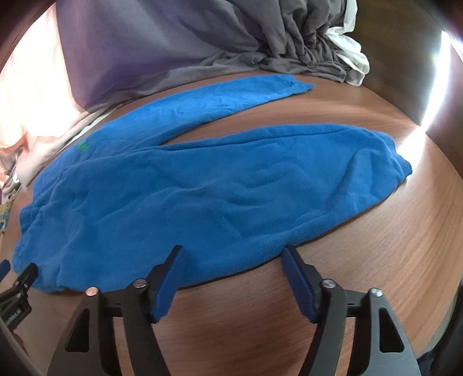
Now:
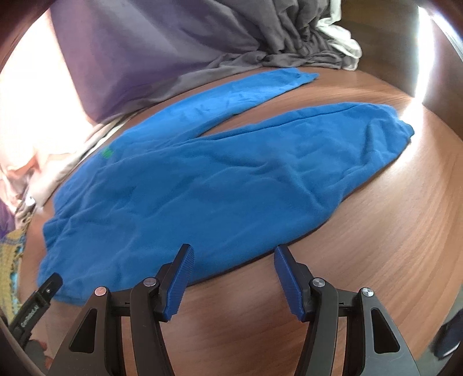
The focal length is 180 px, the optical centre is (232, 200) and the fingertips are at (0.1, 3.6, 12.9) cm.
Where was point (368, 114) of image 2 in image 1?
[358, 142]
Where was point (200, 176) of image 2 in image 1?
[143, 193]
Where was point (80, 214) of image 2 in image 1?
[46, 207]
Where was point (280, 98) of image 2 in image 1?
[261, 109]
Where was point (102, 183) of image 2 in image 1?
[63, 182]
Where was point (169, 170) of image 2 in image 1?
[118, 181]
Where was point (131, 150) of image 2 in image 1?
[102, 149]
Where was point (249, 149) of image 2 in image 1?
[198, 169]
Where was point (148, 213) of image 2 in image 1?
[96, 218]
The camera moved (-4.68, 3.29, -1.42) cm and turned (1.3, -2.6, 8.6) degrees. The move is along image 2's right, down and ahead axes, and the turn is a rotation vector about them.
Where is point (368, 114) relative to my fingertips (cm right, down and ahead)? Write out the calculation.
Match in image 1: (358, 142)
Lens distortion: too large to triangulate
Depth ≈ 17.6 cm
Right of the camera ≈ 19.2 cm
Down from the camera ≈ -12.2 cm
Offset = (right, down, depth) − fingertips = (19.2, -12.2, 17.6) − (0.1, 3.6, 12.9) = (19.1, -15.8, 4.7) cm
Between the fingers? no
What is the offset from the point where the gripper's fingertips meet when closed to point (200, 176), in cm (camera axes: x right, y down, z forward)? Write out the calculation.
Match in image 1: (143, 193)
Lens distortion: too large to triangulate
Depth ≈ 17.5 cm
Right of the camera = (x − centre x) × depth ÷ focal length = (200 − 232) × 17.5 ÷ 180 = -3.1 cm
Down from the camera = (y − centre y) × depth ÷ focal length = (176 − 200) × 17.5 ÷ 180 = -2.3 cm
Offset = (right, down, depth) − fingertips = (-3.1, -2.3, 17.5) − (0.1, 3.6, 12.9) = (-3.2, -5.9, 4.6) cm
Between the fingers? no
